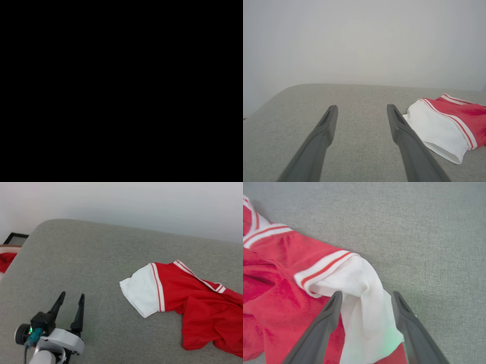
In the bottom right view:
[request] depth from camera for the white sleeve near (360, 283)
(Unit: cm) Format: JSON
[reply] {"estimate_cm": 11.4}
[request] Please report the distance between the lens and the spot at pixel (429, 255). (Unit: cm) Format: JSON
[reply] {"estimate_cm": 17.2}
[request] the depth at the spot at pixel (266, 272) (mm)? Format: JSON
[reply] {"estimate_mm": 142}
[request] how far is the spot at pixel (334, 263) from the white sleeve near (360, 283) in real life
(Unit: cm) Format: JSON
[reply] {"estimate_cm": 3.0}
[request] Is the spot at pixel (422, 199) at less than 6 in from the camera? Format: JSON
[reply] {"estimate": false}
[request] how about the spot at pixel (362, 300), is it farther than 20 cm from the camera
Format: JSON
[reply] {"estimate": false}
